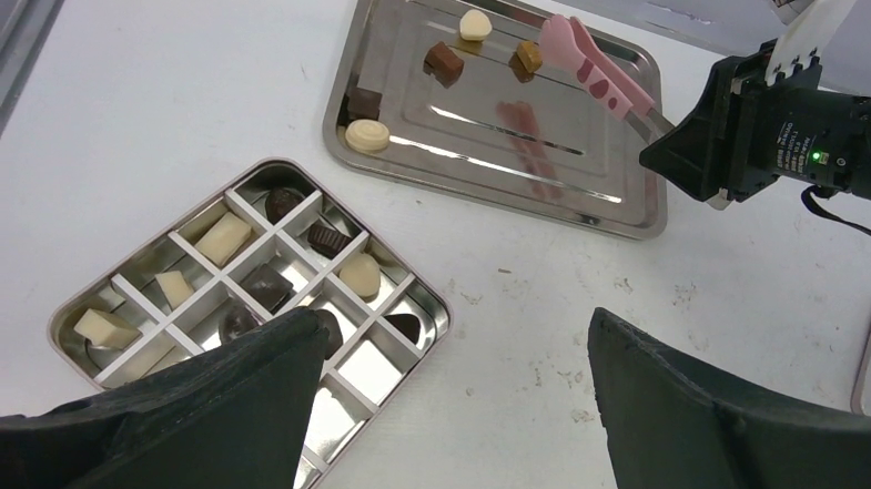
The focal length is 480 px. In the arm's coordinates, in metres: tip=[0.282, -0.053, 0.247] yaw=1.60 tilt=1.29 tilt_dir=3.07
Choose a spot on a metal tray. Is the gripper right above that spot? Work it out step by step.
Metal tray: pixel (377, 357)
Spot straight below the gripper: (365, 396)
Offset right in the image ≈ 0.006 m
Offset up in the image ≈ 0.028 m
Image right, in the arm's axes = (cos(yaw), sin(yaw)) = (cos(1.60), sin(1.60)) = (-0.029, 1.000)
Image up, in the arm's axes = (-sin(yaw), cos(yaw)) = (-1.000, -0.029)
Move = offset right × image right + offset up × image up = 0.006 × (-0.029, 1.000) + 0.028 × (-1.000, -0.029) = (-0.028, 0.005) m
Goal = tip + move = (0.282, -0.053) + (-0.028, 0.005) = (0.254, -0.048) m
Length of the move = √((-0.028)² + 0.005²) = 0.028 m
Lined up (within 0.02 m)? 0.028 ≥ 0.02, so no
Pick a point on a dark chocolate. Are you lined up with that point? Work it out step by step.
Dark chocolate: pixel (282, 200)
Spot straight below the gripper: (365, 396)
Offset right in the image ≈ -0.076 m
Offset up in the image ≈ 0.134 m
Image right, in the arm's axes = (cos(yaw), sin(yaw)) = (cos(1.60), sin(1.60)) = (-0.029, 1.000)
Image up, in the arm's axes = (-sin(yaw), cos(yaw)) = (-1.000, -0.029)
Move = offset right × image right + offset up × image up = -0.076 × (-0.029, 1.000) + 0.134 × (-1.000, -0.029) = (-0.132, -0.080) m
Goal = tip + move = (0.282, -0.053) + (-0.132, -0.080) = (0.150, -0.133) m
Length of the move = √((-0.132)² + (-0.080)²) = 0.154 m
Lined up (within 0.02 m)? 0.154 ≥ 0.02, so no
